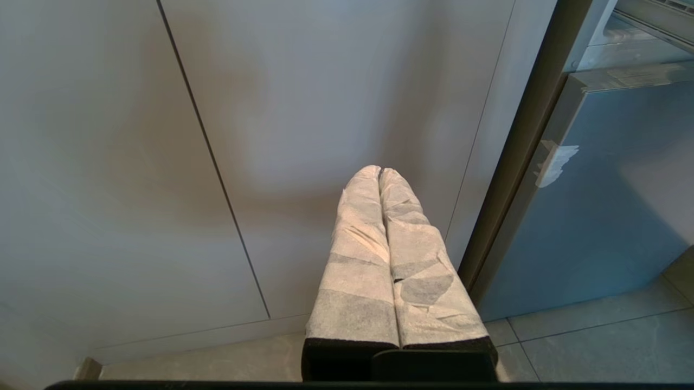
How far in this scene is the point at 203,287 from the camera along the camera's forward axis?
807 millimetres

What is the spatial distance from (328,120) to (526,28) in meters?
0.312

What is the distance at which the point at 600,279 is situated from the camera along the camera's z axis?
1.005 metres

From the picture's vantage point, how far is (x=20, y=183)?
0.519 metres

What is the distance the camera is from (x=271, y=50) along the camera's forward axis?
1.497ft

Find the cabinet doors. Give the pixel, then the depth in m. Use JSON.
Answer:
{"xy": [217, 162], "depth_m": 0.563}

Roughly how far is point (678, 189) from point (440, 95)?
60.8 cm

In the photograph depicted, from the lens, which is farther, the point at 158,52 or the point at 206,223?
the point at 206,223

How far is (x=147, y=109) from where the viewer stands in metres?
0.478

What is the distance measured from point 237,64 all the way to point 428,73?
270 millimetres

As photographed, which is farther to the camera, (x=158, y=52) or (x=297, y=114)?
(x=297, y=114)

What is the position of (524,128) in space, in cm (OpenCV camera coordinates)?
(33.4, -13.0, 64.5)

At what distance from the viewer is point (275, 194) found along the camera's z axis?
2.094 ft

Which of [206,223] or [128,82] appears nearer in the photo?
[128,82]

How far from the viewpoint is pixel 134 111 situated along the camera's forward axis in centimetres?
47.7

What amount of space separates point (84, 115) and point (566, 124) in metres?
0.694

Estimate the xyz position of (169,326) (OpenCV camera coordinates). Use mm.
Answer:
(-432, 323, 900)

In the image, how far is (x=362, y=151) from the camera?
60.7cm
